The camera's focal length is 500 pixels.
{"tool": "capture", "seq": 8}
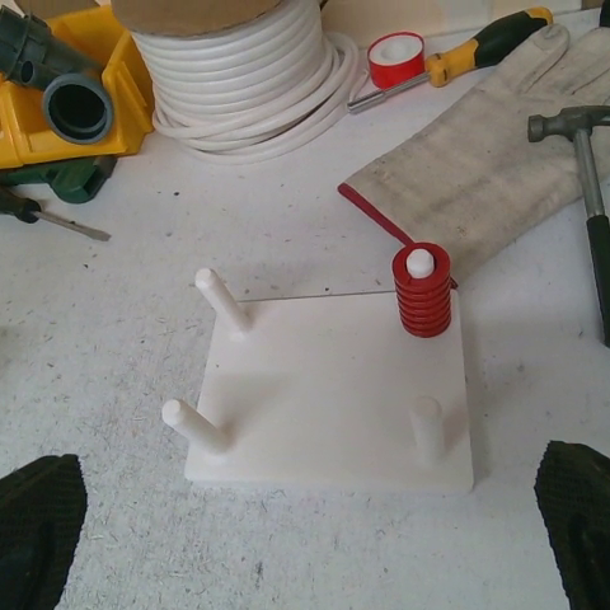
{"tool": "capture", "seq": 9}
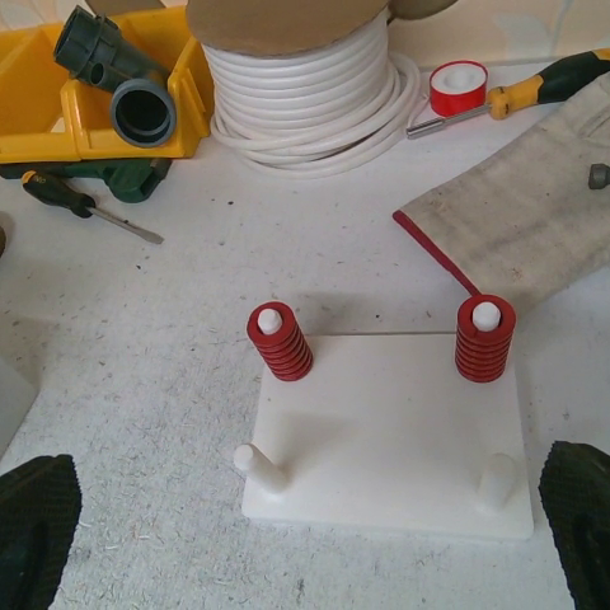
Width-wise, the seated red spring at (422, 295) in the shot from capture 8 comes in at 1.1 inches.
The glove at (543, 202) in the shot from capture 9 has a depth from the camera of 13.8 inches.
